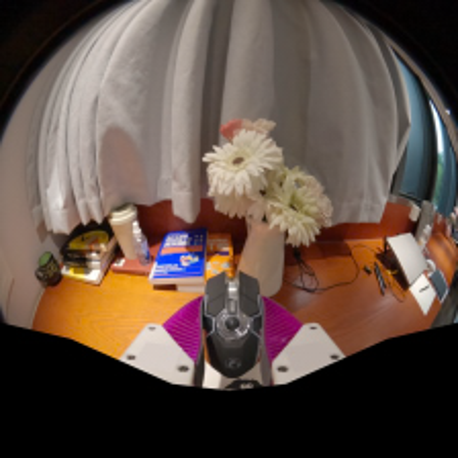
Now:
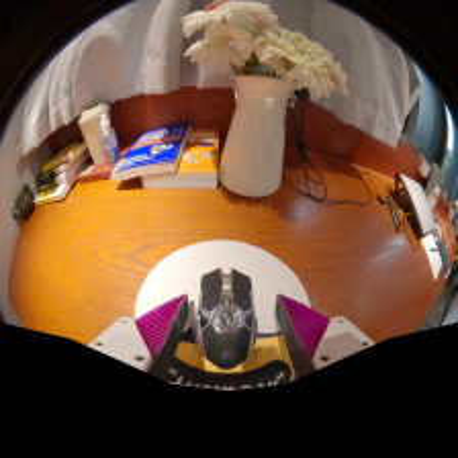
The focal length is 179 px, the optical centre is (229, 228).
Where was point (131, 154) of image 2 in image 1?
[163, 260]
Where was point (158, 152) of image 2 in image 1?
[187, 264]
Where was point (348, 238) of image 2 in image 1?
[334, 316]
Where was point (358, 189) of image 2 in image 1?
[347, 268]
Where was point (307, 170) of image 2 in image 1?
[302, 266]
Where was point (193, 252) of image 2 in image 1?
hidden
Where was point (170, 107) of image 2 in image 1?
hidden
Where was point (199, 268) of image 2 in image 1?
hidden
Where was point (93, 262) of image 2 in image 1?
hidden
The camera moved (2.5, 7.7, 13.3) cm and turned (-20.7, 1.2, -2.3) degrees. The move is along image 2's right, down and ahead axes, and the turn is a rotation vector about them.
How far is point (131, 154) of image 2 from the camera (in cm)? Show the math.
In image 1: (163, 260)
Lens distortion: too large to triangulate
Estimated depth ≈ 33.3 cm
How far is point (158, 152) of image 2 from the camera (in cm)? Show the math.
In image 1: (187, 264)
Lens distortion: too large to triangulate
Estimated depth ≈ 31.8 cm
